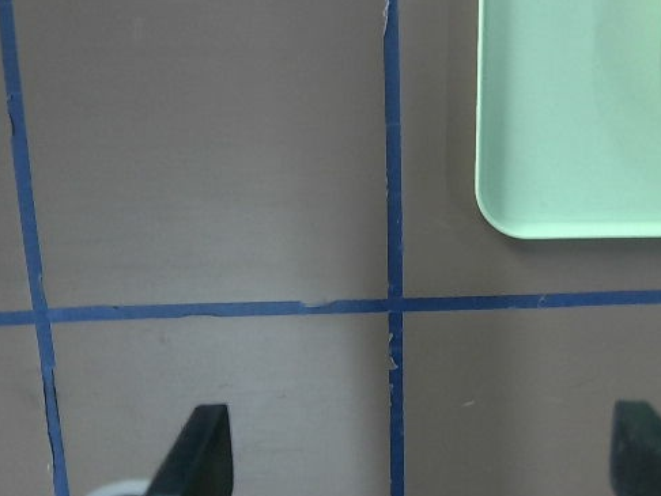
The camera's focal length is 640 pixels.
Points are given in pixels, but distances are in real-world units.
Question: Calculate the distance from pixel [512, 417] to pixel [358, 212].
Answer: 0.182 m.

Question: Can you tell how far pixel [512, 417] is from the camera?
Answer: 0.441 m.

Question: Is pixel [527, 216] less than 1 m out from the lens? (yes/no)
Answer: Yes.

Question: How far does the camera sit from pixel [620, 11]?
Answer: 0.394 m.

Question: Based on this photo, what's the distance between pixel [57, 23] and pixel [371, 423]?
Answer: 0.332 m.

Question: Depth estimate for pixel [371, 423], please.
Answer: 0.445 m.

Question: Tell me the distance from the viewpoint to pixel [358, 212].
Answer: 0.422 m.

